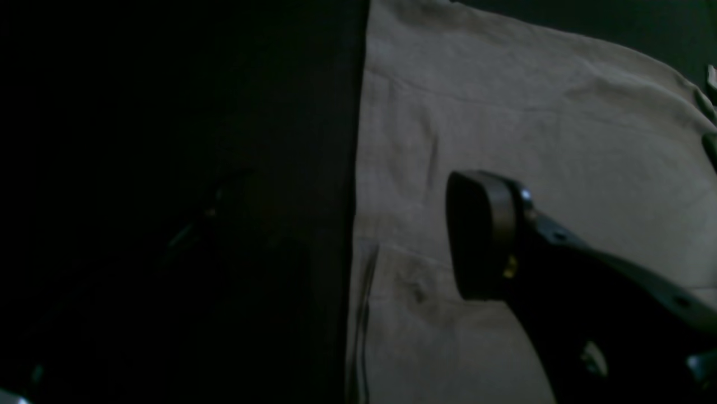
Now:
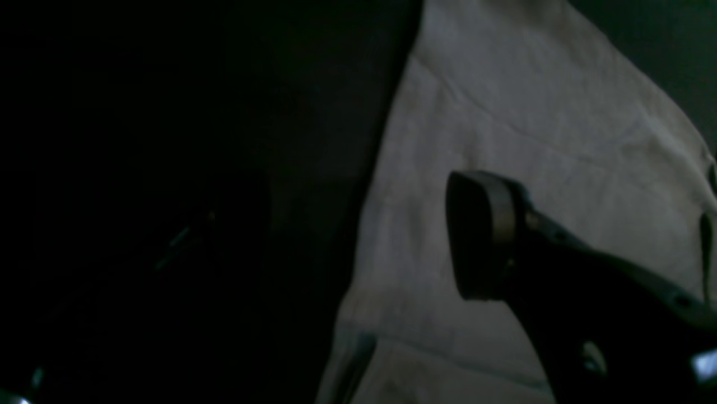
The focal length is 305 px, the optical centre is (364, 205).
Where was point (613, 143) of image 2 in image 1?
[558, 92]
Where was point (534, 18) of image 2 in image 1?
[452, 25]
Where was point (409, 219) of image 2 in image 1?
[388, 168]
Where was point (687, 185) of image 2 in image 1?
[665, 111]
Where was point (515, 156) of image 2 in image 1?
[462, 116]
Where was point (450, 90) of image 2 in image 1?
[399, 84]
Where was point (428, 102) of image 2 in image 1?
[385, 95]
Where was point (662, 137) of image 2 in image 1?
[614, 77]
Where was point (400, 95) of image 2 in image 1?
[365, 95]
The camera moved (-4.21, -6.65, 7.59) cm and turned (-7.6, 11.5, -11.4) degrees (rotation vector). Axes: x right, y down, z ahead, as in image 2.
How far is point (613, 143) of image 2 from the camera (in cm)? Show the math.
Same point in image 1: (558, 92)
Lens distortion: small
Without the rotation = (558, 92) rotated by (7.6, -11.5, 11.4) degrees = (508, 92)
Shift in x = 508 - 613 = -105 px
Pixels from centre = 508 - 364 = 144 px
Depth = (focal length · move right - pixels from centre · move ahead) / shift = (305 · (-4.21) - 144 · 7.59) / (-105) = (-1284.05 - 1092.96) / (-105) = -2377.01 / (-105) = 22.6 cm
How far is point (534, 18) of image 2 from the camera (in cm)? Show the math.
Same point in image 1: (452, 25)
Lens distortion: small
Without the rotation = (452, 25) rotated by (7.6, -11.5, 11.4) degrees = (432, -7)
Shift in x = 432 - 534 = -102 px
Pixels from centre = 432 - 364 = 68 px
Depth = (focal length · move right - pixels from centre · move ahead) / shift = (305 · (-4.21) - 68 · 7.59) / (-102) = (-1284.05 - 516.12) / (-102) = -1800.17 / (-102) = 17.6 cm
